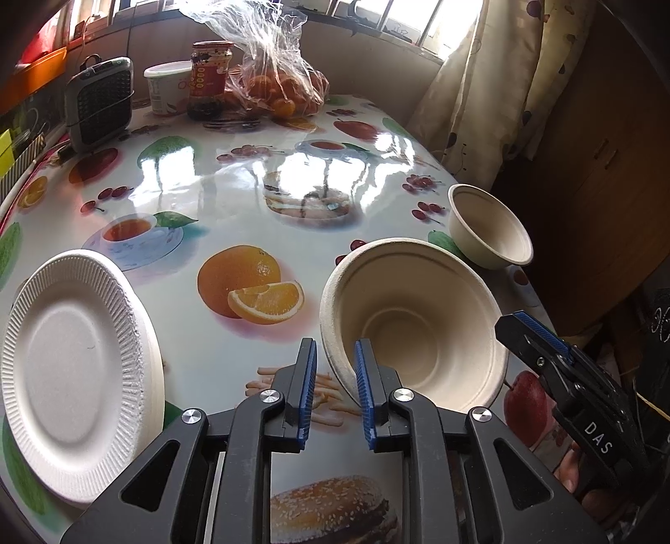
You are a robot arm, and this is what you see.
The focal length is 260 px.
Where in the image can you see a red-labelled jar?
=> x=210, y=80
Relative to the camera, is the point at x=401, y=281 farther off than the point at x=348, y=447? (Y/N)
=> Y.
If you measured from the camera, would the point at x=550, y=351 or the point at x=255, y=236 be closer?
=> The point at x=550, y=351.
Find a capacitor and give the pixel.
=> I can't tell, because I don't see any capacitor.
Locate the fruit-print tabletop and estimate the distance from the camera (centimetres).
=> x=235, y=201, 23 cm
